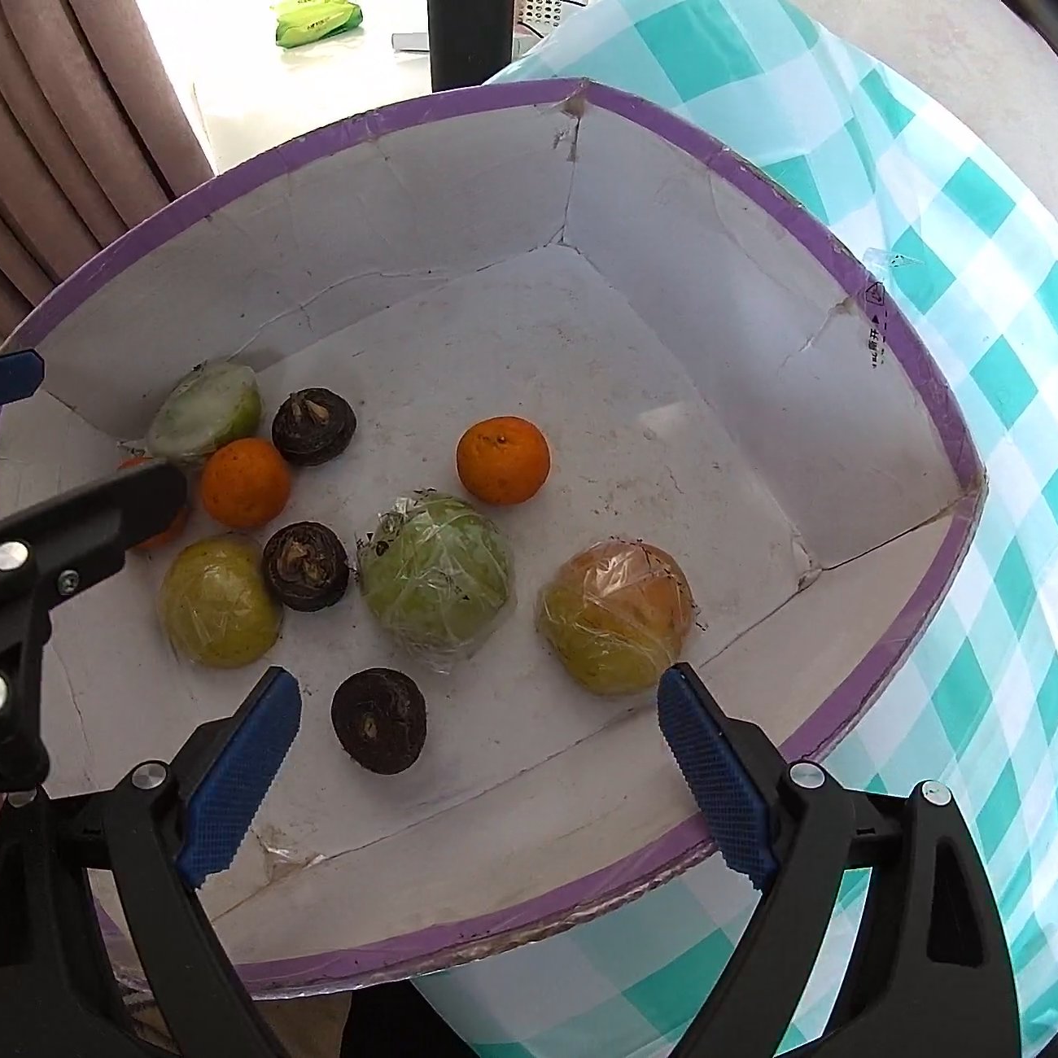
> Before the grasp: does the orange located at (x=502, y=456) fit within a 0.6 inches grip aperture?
No.
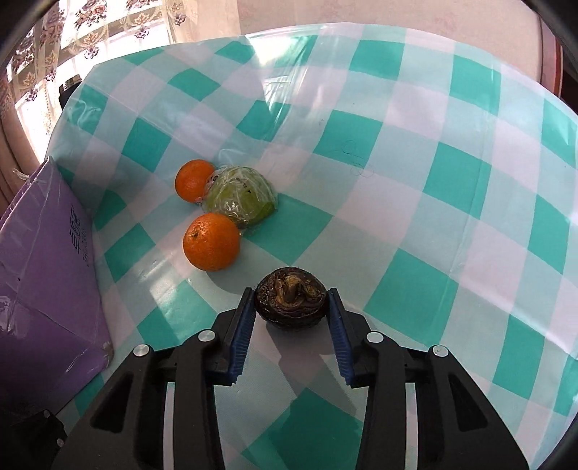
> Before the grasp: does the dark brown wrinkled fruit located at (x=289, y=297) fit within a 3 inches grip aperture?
Yes.
